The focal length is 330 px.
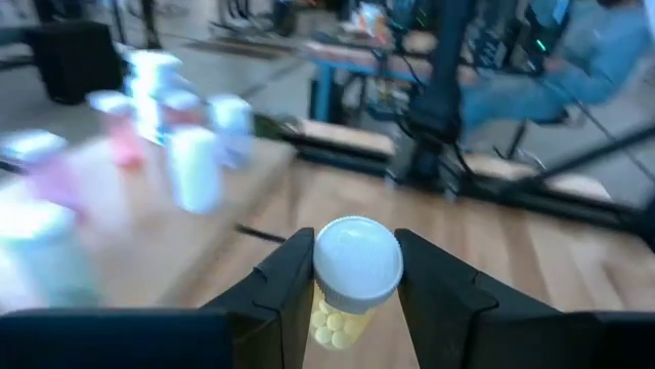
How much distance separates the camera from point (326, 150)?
0.668m

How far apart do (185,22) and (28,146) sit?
5787mm

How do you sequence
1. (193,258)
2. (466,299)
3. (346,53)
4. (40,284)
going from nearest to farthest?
(466,299), (40,284), (193,258), (346,53)

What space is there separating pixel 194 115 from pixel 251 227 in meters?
0.205

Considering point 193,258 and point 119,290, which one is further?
point 193,258

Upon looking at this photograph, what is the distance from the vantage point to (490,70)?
5.172ft

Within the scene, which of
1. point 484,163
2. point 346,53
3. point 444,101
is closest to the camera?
point 444,101

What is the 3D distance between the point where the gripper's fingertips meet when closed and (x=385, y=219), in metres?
0.418

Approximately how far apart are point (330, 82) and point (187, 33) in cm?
432.6

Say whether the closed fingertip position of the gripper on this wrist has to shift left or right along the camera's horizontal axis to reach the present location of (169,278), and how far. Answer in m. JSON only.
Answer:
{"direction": "left", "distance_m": 0.113}

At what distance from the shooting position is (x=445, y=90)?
0.525 metres

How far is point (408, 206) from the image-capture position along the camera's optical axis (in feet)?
1.826

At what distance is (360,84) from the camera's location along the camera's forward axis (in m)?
2.763

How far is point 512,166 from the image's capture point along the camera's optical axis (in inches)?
25.38

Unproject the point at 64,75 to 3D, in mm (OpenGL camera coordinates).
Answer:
(-2187, 926, -2706)

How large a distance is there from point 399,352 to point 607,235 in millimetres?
436

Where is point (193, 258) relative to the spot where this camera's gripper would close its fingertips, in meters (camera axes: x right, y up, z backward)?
(-0.103, -0.030, -0.117)

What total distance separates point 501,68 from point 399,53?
487mm

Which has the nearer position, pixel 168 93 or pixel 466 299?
pixel 466 299

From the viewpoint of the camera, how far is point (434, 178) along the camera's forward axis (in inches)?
23.25

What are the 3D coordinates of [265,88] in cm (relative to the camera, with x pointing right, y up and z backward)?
(-68.3, 105.0, -351.9)

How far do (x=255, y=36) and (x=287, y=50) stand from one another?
697mm

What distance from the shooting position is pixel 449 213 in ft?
1.801

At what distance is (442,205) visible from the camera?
56.4 cm

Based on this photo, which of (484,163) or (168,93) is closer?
(168,93)

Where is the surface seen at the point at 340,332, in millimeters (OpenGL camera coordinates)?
(4, -60, -136)

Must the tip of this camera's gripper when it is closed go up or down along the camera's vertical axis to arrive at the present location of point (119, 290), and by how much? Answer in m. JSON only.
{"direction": "down", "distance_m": 0.044}
